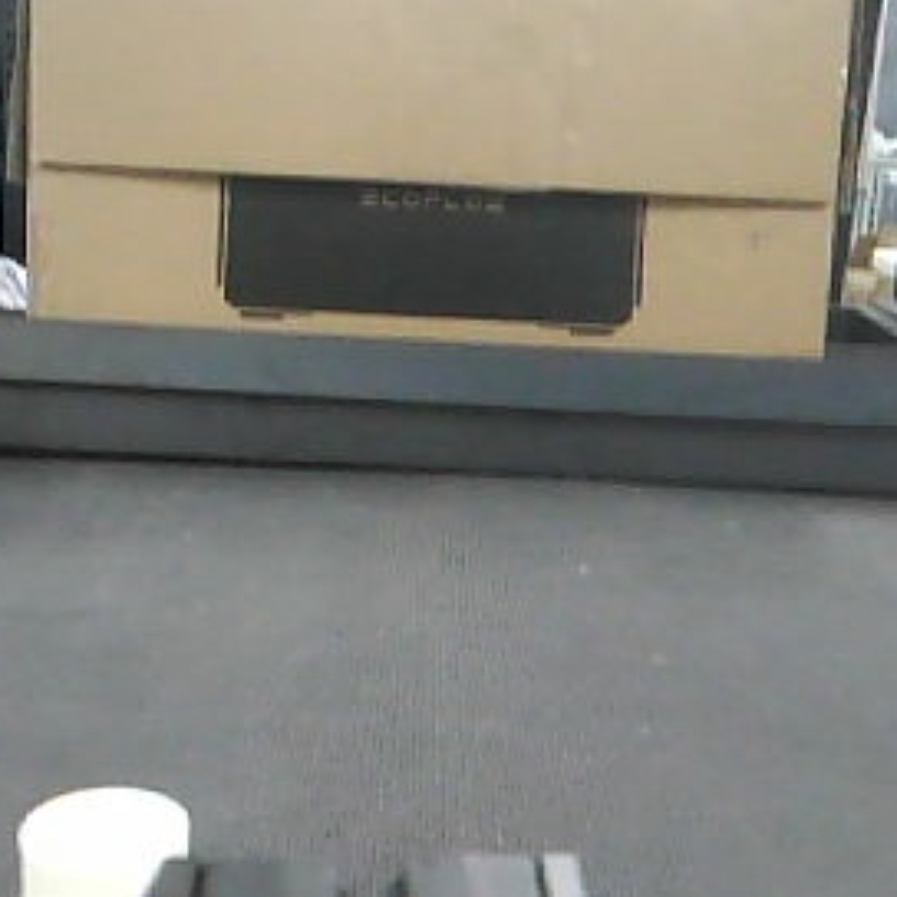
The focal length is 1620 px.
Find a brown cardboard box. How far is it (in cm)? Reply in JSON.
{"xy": [489, 146], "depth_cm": 89.8}
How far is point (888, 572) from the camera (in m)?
0.788
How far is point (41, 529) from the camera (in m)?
0.807
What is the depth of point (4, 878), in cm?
48.0
